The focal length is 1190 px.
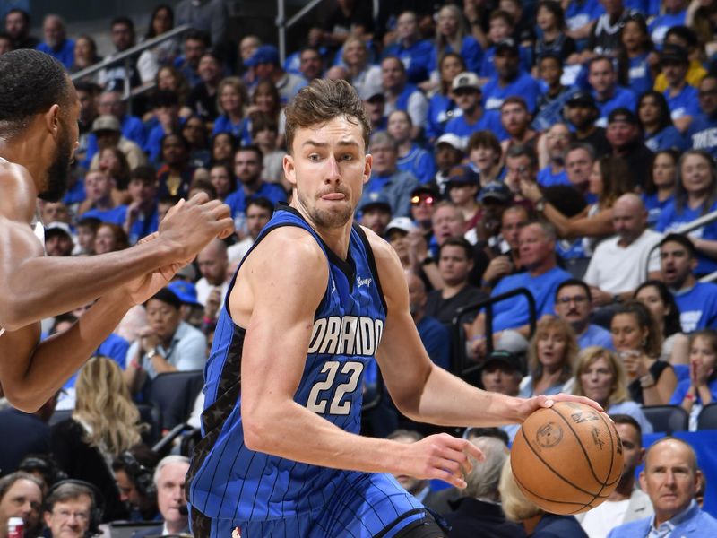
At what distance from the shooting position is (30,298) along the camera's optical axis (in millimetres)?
3383

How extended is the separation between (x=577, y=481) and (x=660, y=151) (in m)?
6.69

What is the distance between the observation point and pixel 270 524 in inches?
156

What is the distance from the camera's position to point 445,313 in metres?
9.54

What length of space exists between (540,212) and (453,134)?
2.87m

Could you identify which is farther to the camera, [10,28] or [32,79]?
[10,28]

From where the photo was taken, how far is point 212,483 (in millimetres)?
3984

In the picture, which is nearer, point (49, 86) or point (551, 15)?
point (49, 86)

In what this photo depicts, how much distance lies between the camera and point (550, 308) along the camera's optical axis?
370 inches

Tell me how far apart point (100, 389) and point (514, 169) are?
4.50 m

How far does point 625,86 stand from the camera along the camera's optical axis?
40.2 feet

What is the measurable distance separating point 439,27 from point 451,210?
446 centimetres

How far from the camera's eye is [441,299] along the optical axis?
976cm

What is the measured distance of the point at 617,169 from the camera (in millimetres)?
10117

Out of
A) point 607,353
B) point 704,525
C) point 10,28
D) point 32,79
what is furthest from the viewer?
point 10,28

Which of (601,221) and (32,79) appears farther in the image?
(601,221)

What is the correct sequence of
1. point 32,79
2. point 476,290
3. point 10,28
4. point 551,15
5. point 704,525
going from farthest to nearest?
point 10,28 → point 551,15 → point 476,290 → point 704,525 → point 32,79

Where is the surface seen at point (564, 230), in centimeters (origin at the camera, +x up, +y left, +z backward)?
(33, -178, -1030)

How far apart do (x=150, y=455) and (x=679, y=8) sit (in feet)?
26.3

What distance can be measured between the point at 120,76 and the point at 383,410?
33.2 feet

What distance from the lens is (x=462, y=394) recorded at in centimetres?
438

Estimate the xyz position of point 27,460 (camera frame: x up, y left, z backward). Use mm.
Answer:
(-1283, 2220, -7961)

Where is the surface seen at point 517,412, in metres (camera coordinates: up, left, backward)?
(-0.50, -0.56, -4.16)
